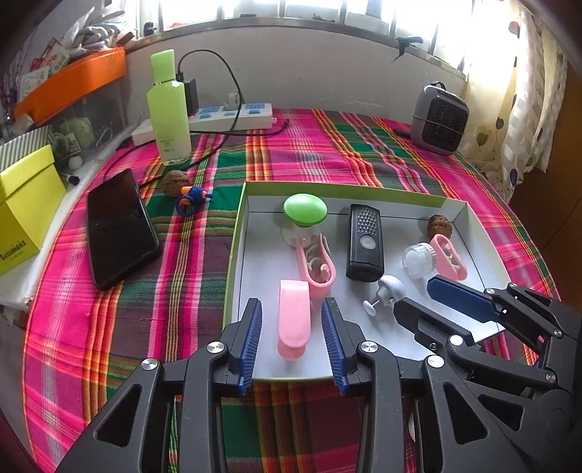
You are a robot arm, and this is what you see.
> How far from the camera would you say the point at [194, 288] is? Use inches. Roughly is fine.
About 6 inches from the camera.
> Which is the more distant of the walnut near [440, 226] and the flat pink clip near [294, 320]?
That would be the walnut.
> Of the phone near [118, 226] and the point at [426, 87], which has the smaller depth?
The phone near [118, 226] sits closer.
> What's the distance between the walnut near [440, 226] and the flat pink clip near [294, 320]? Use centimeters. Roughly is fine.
About 17 centimeters, straight-line.
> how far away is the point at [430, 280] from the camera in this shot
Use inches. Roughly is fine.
It's 5 inches away.
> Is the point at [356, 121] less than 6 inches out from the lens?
No
